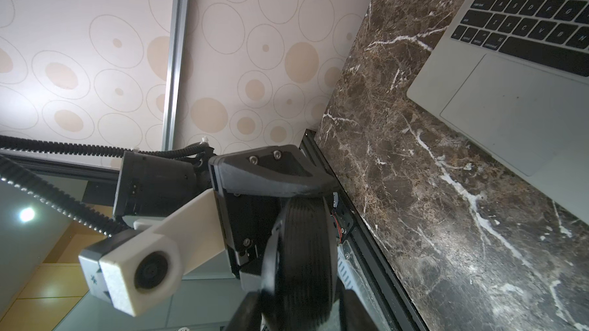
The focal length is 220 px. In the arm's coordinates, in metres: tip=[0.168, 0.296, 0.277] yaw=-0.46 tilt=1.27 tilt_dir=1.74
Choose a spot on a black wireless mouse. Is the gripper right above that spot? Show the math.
Black wireless mouse: at (303, 254)
Going straight down, the gripper lands at: (320, 301)
Offset right in the image ≈ -0.002 m
Offset up in the image ≈ 0.019 m
Image right, in the arm's axes = (cos(yaw), sin(yaw)) = (cos(-0.46), sin(-0.46)) = (0.896, -0.444)
Image up, in the arm's axes = (-sin(yaw), cos(yaw)) = (0.444, 0.896)
Move = offset right * image right + offset up * image up = -0.002 * (0.896, -0.444) + 0.019 * (0.444, 0.896) = (0.007, 0.018) m
Goal = tip + move = (0.168, 0.296) + (0.007, 0.018) = (0.175, 0.314) m
Length of the move = sqrt(0.007^2 + 0.018^2) = 0.019 m
Lined up (within 0.02 m)? 0.019 < 0.02, so yes
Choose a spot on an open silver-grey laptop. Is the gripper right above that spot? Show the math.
Open silver-grey laptop: at (514, 111)
Going straight down, the gripper lands at: (320, 301)
Offset right in the image ≈ 0.032 m
Offset up in the image ≈ 0.174 m
Image right, in the arm's axes = (cos(yaw), sin(yaw)) = (cos(-0.46), sin(-0.46)) = (0.896, -0.444)
Image up, in the arm's axes = (-sin(yaw), cos(yaw)) = (0.444, 0.896)
Move = offset right * image right + offset up * image up = 0.032 * (0.896, -0.444) + 0.174 * (0.444, 0.896) = (0.106, 0.142) m
Goal = tip + move = (0.168, 0.296) + (0.106, 0.142) = (0.274, 0.438) m
Length of the move = sqrt(0.106^2 + 0.142^2) = 0.177 m
Lined up (within 0.02 m)? 0.177 >= 0.02, so no
